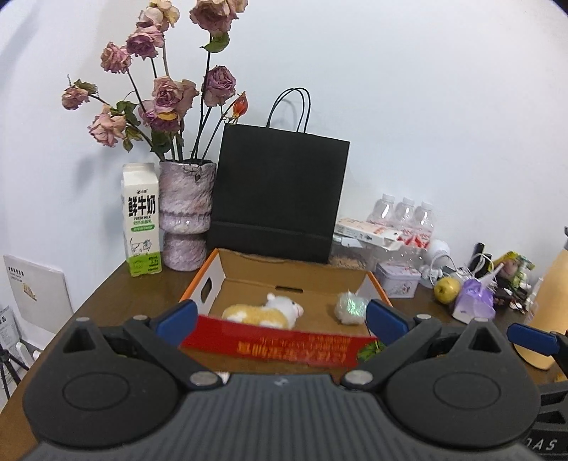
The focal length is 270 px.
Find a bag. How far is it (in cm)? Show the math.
Pixel: (279, 183)
Endpoints: (218, 161), (342, 183)
Size in the image = √((342 - 218)² + (183 - 161)²) = 126 px
True size ≈ 24.8 cm
Distance = focal length · true size / size in the image = 270 · 24.8 / 126 = 53.1 cm
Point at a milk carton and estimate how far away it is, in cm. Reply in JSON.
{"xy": [138, 176], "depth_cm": 45.9}
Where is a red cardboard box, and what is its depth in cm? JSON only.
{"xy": [231, 277], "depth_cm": 55.5}
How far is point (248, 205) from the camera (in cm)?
52.4
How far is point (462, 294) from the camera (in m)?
0.49
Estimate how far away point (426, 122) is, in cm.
58.2
